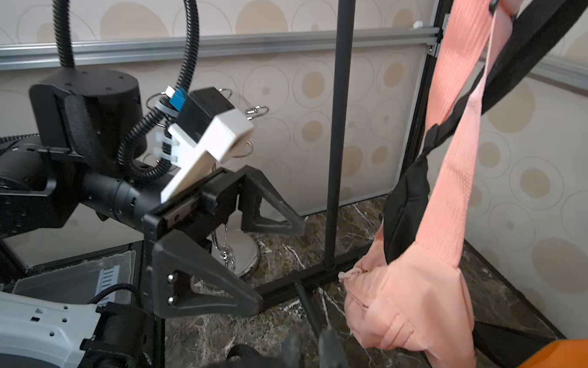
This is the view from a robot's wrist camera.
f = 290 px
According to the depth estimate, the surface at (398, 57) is 70 cm from the camera.
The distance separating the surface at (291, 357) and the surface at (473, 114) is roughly 19 cm.
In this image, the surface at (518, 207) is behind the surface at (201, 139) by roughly 39 cm.
